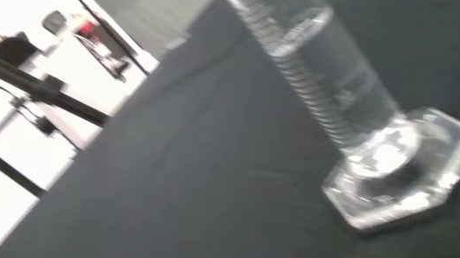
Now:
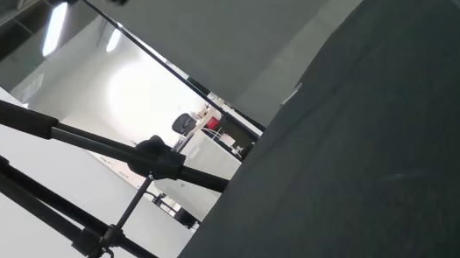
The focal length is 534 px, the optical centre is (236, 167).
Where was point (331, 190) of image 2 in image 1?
[204, 163]
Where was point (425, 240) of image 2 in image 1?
[264, 229]
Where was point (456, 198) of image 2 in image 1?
[289, 202]
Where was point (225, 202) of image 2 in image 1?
[104, 140]
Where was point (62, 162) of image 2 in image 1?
out of view
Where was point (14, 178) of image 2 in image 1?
out of view
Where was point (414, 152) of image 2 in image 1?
[269, 153]
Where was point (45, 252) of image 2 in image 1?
out of view
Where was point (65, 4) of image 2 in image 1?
out of view
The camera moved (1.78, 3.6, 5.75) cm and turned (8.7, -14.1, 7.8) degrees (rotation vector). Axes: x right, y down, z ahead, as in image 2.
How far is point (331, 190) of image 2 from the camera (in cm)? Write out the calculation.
Match in image 1: (204, 163)
Lens distortion: small
With the camera's turn undone = (204, 163) rotated by (-8.7, 14.1, -7.8) degrees = (342, 241)
Shift in y = 241 − 190 = 51 px
Pixels from centre = 241 − 167 = 74 px
Depth = (focal length × move down − pixels from centre × move ahead) / shift = (534 × 3.6 − 74 × 5.75) / 51 = (1922.4 − 425.5) / 51 = 1496.9 / 51 = 29.4 cm
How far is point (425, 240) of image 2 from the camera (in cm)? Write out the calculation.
Match in image 1: (264, 229)
Lens distortion: small
With the camera's turn undone = (264, 229) rotated by (-8.7, 14.1, -7.8) degrees = (418, 304)
Shift in y = 304 − 240 = 64 px
Pixels from centre = 304 − 167 = 137 px
Depth = (focal length × move down − pixels from centre × move ahead) / shift = (534 × 3.6 − 137 × 5.75) / 64 = (1922.4 − 787.75) / 64 = 1134.65 / 64 = 17.7 cm
